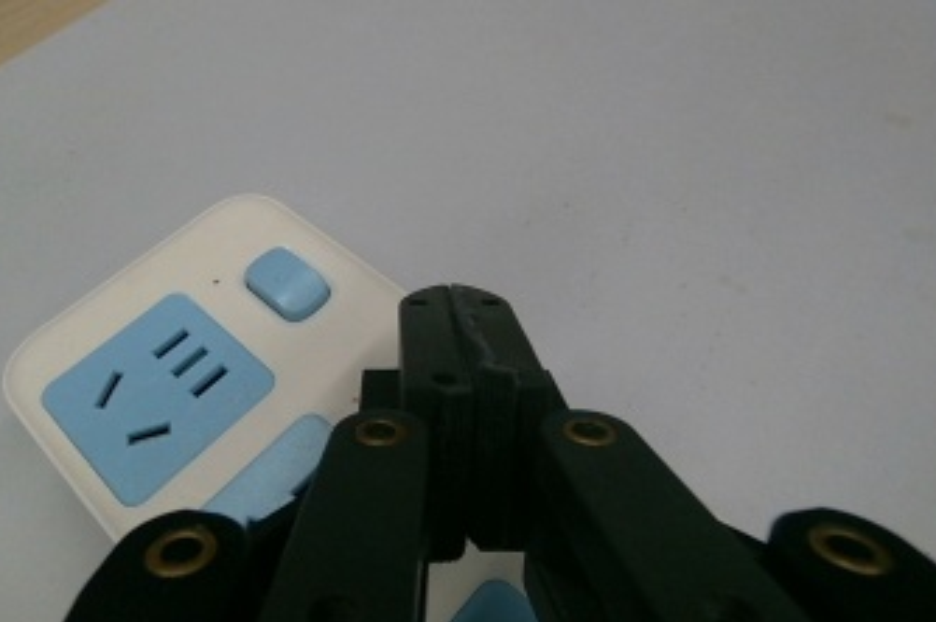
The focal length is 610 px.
### If the blue button @ x=287, y=284 had been mistakenly moved to exactly where the cream power strip @ x=93, y=348 is, which way would it need to go back in the image, right or left?
right

### From the camera's perspective, is 'to the left of the blue button @ x=287, y=284' a wrong description of where the cream power strip @ x=93, y=348 is?
no

